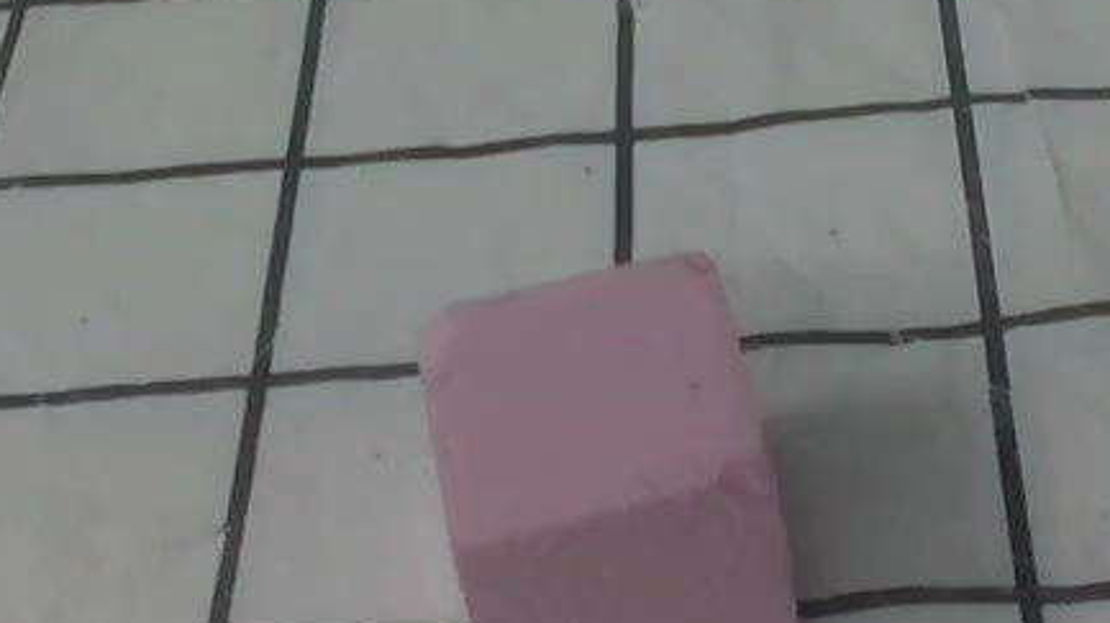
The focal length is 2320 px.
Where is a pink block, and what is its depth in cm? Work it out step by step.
Position in the image: (608, 483)
Opposite edges: (445, 528), (767, 449)
Span in the image = √((767 - 445)² + (528 - 449)²) = 332 px
Physical span ≈ 3.4 cm
Depth = focal length · physical span / span in the image = 2320 · 3.4 / 332 = 23.8 cm
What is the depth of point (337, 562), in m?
0.282
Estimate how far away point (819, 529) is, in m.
0.277
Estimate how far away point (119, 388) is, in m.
0.306
